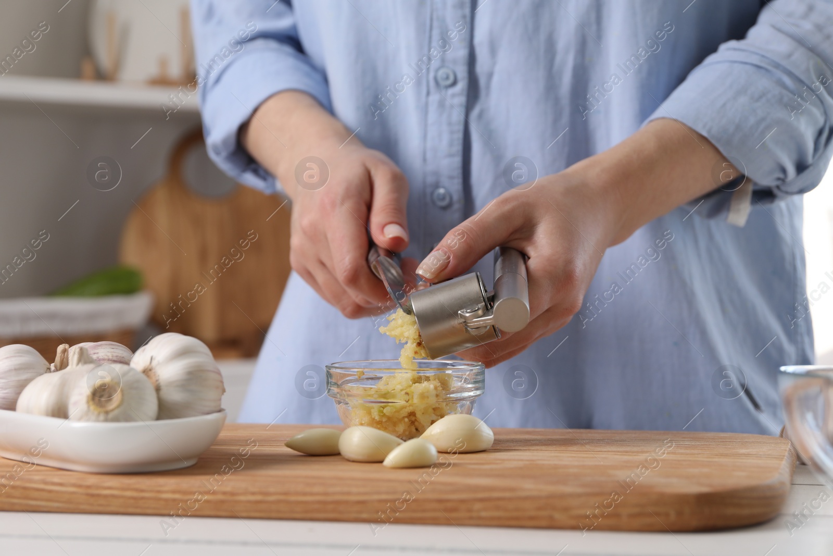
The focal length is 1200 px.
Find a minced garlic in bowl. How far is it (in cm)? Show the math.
Location: (403, 393)
Edges: (330, 396), (483, 387)
Size in pixels = √((483 - 330)² + (396 - 387)²) = 153 px
Physical size ≈ 8.5 cm
Distance = focal length × physical size / size in pixels = 1200 × 8.5 / 153 = 66.7 cm
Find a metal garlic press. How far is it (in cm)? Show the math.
Location: (459, 301)
Edges: (387, 292), (527, 308)
Size in pixels = √((527 - 387)² + (308 - 292)²) = 141 px
Physical size ≈ 7.2 cm
Distance = focal length × physical size / size in pixels = 1200 × 7.2 / 141 = 61.3 cm
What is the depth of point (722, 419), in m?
0.755
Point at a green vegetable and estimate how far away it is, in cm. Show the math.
Location: (104, 283)
Edges: (50, 294), (141, 276)
Size in pixels = √((141 - 50)² + (294 - 276)²) = 93 px
Physical size ≈ 8.8 cm
Distance = focal length × physical size / size in pixels = 1200 × 8.8 / 93 = 113.5 cm
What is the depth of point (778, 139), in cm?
71.9
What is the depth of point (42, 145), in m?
1.284
